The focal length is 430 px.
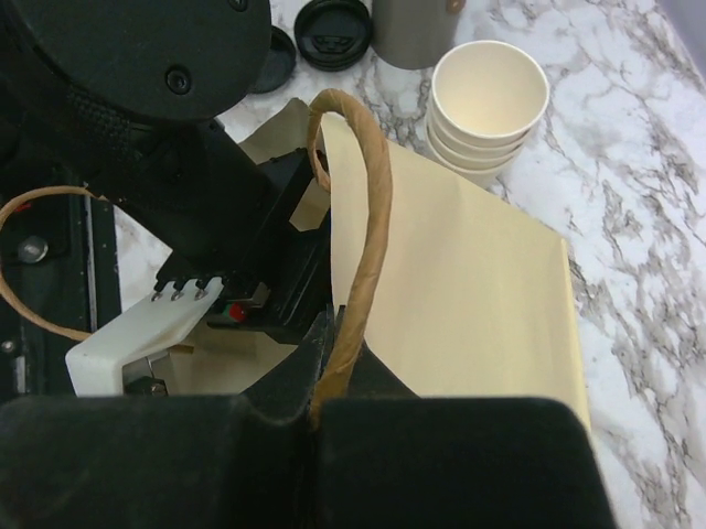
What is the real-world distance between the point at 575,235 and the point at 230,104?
442 mm

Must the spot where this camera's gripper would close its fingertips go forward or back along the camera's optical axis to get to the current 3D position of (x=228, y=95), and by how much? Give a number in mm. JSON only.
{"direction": "back", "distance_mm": 39}

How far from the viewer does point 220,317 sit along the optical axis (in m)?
0.18

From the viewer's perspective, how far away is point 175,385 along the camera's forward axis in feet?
0.57

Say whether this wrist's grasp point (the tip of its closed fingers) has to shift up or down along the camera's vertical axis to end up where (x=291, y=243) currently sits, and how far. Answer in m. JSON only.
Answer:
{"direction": "up", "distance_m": 0.030}

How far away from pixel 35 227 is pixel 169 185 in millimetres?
412

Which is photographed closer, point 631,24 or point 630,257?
point 630,257

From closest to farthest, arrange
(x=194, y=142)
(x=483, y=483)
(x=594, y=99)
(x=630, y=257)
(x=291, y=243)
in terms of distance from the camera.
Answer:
(x=483, y=483)
(x=194, y=142)
(x=291, y=243)
(x=630, y=257)
(x=594, y=99)

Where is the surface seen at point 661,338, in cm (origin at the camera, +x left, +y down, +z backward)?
(-30.7, 7.2, -43.0)

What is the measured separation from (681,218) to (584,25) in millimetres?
272

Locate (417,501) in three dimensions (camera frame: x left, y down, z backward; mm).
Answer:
(-4, 16, -30)

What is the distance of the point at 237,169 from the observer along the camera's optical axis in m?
0.18

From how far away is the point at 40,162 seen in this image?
18.03 inches

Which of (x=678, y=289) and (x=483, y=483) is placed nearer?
(x=483, y=483)

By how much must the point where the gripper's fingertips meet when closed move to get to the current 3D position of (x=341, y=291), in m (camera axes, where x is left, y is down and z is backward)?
(-0.001, -0.011, -0.005)

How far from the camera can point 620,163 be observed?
487mm

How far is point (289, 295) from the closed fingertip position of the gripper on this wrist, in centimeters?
3.3

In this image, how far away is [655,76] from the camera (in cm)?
51.9

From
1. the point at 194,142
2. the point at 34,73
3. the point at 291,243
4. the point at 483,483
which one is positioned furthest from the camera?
the point at 291,243

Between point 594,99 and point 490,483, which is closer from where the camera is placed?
point 490,483

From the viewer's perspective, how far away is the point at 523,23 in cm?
54.4

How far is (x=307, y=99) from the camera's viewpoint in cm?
51.4

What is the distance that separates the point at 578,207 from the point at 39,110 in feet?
1.59

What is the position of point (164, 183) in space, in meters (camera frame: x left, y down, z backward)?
(0.071, -0.031, -0.159)

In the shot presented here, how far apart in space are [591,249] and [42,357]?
57.7 centimetres

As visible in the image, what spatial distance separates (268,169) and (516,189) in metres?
0.35

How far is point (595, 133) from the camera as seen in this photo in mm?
498
